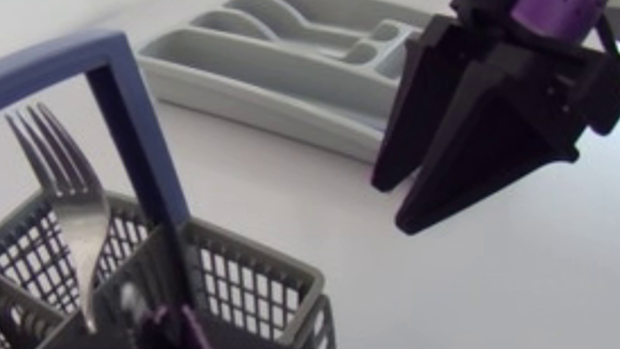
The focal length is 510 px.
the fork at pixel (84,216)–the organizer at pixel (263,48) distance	37cm
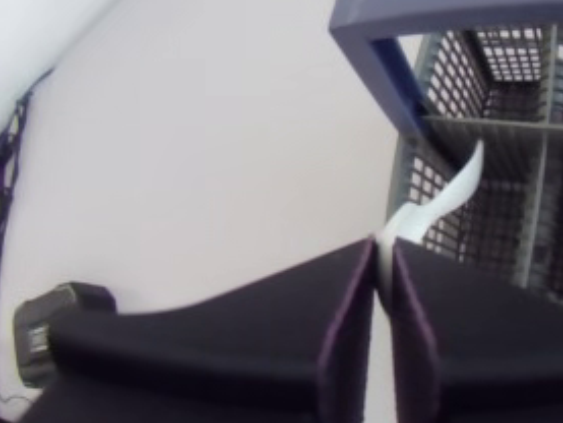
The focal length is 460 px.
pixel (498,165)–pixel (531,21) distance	16cm
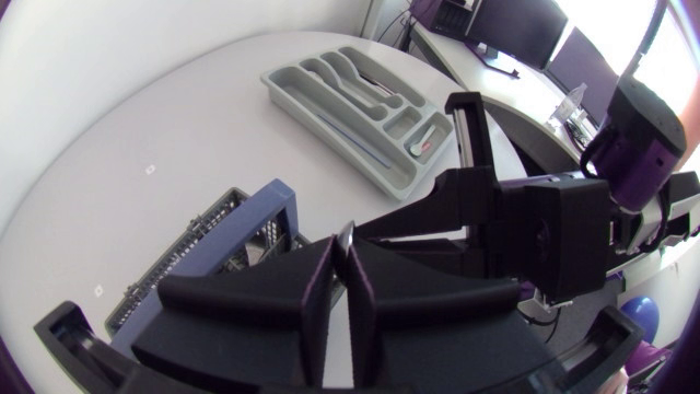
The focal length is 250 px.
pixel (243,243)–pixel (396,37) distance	155cm
